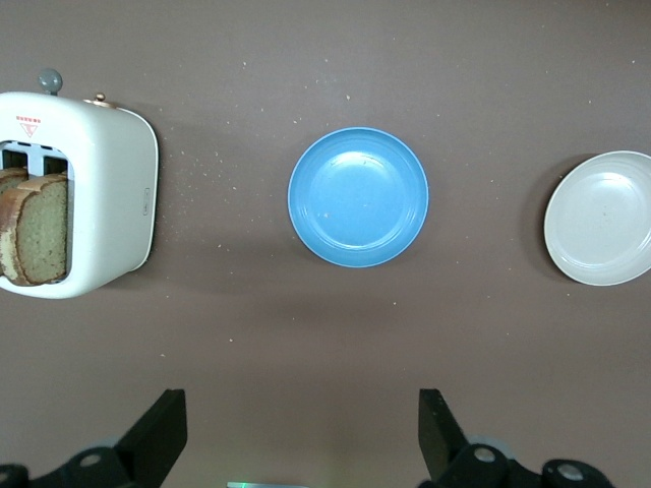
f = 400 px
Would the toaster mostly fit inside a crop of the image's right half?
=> no
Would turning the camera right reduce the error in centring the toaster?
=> no
